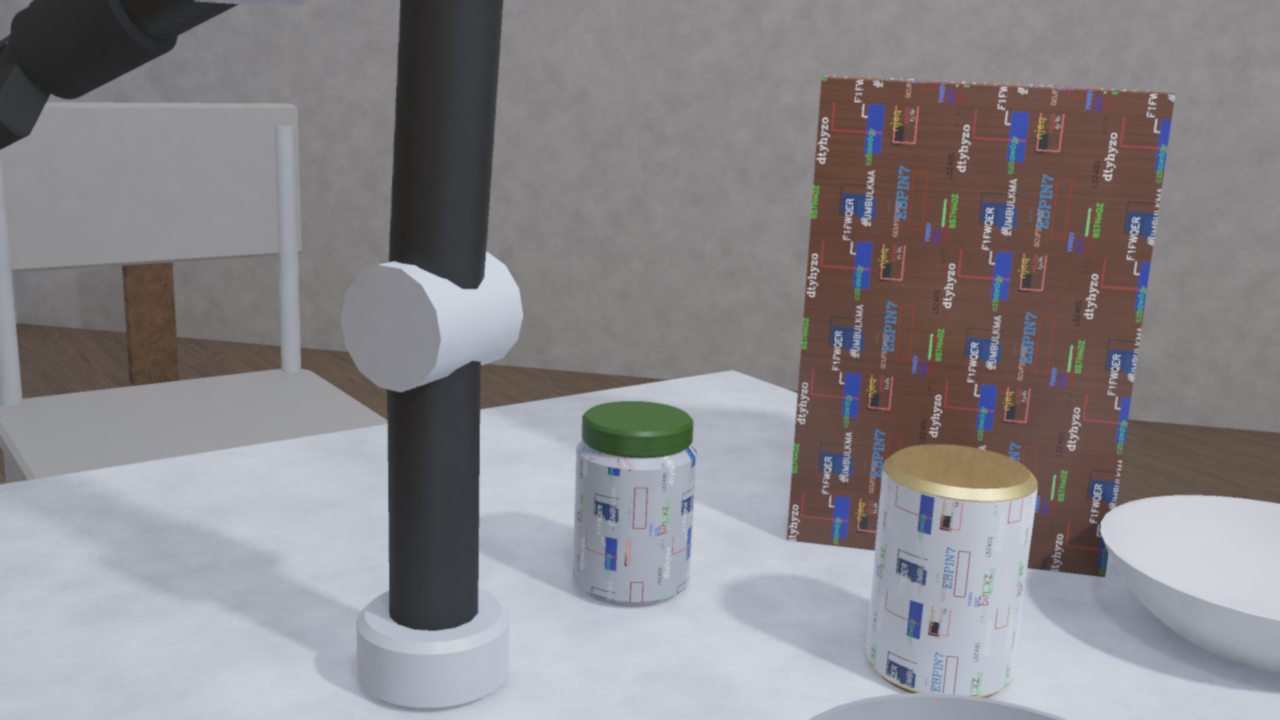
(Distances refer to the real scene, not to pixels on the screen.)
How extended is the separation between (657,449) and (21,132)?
38.0cm

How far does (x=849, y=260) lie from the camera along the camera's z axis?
74.5 cm

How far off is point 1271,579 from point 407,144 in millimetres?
562

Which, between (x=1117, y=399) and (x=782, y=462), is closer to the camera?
(x=1117, y=399)

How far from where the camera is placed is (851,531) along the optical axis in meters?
0.79

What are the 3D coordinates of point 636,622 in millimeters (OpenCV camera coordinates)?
(-2, 142, 675)

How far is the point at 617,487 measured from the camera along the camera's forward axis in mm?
671

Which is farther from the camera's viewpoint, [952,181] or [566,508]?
[566,508]

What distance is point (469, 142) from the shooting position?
52.7cm

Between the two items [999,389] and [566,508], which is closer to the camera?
[999,389]

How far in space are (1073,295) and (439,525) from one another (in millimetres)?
393

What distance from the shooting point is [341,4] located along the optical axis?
3.55 m

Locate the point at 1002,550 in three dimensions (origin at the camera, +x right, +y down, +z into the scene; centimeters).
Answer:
(17.1, 9.0, 58.6)

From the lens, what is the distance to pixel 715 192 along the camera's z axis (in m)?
3.49

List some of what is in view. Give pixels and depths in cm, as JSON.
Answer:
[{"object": "jar", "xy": [634, 503], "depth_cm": 67.2}]

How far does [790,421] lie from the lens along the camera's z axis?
3.440 feet

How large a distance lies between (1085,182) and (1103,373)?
11.3 centimetres

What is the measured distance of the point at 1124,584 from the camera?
2.464ft
